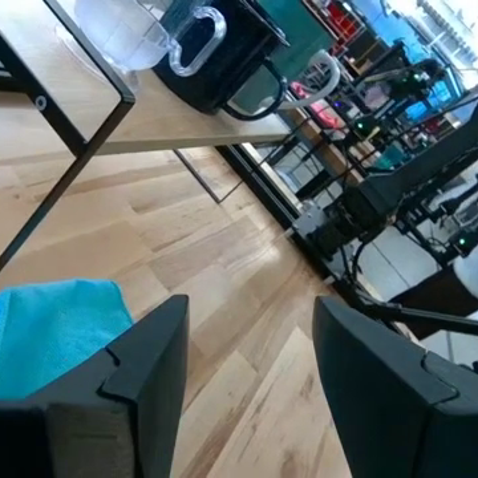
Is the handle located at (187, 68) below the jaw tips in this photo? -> No.
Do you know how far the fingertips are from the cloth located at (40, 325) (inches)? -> My estimate: 9.1 inches.
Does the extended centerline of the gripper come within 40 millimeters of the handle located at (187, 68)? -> No.
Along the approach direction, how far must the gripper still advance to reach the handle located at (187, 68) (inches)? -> It's 8.2 inches.
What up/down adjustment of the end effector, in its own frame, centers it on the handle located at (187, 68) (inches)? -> You'd move 2.6 inches up.
